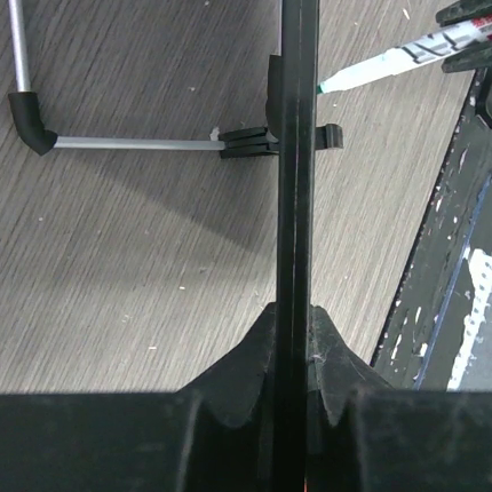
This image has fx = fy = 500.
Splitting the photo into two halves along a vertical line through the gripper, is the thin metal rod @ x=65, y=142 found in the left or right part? left
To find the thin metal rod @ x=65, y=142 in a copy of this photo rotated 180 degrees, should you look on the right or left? right
